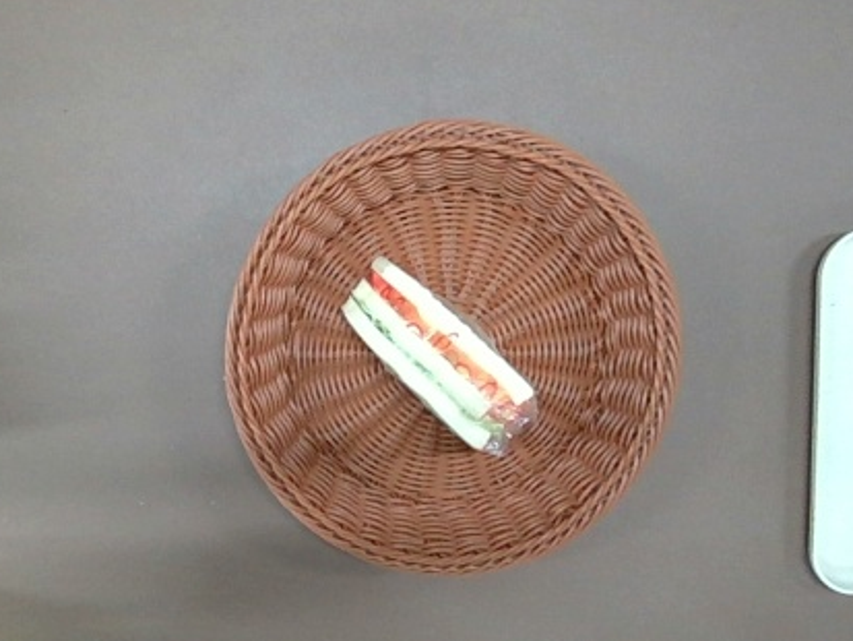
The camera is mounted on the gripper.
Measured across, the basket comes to 0.289 metres.
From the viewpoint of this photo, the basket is 0.539 metres away.
